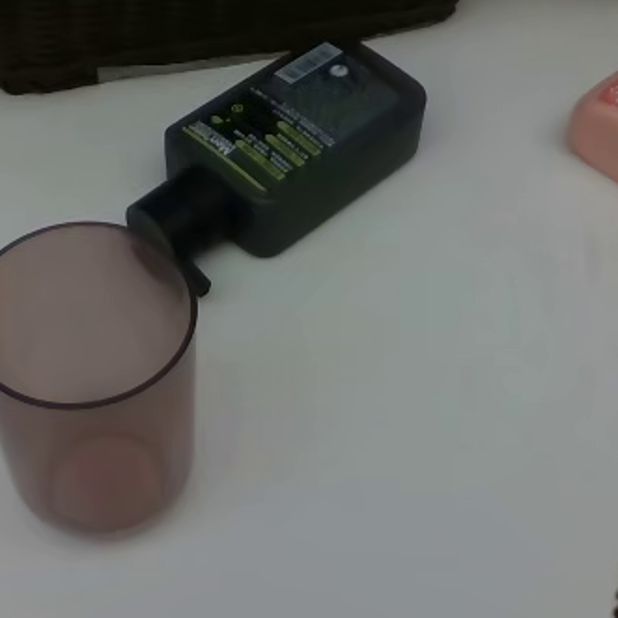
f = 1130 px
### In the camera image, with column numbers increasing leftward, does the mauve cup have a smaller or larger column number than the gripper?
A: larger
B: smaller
A

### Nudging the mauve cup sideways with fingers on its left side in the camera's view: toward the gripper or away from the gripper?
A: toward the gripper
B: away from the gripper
A

